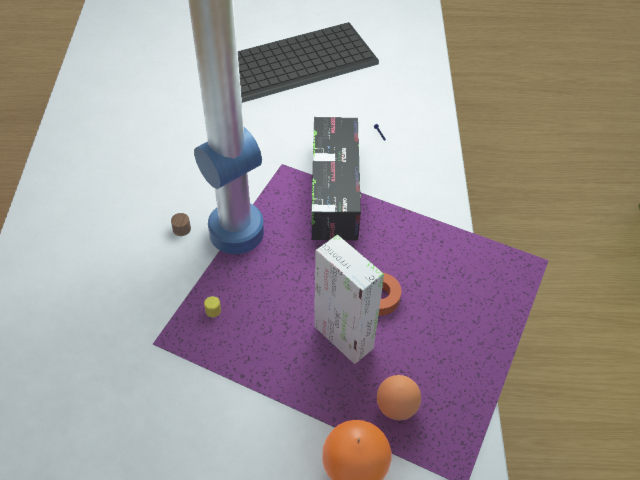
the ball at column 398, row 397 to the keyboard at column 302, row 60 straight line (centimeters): 72.1
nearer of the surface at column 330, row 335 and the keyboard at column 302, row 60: surface at column 330, row 335
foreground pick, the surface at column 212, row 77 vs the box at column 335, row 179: surface at column 212, row 77
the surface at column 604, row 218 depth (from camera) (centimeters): 209.9
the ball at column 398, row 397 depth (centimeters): 92.8
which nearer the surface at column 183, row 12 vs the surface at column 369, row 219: surface at column 369, row 219
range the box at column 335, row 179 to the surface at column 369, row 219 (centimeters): 9.1
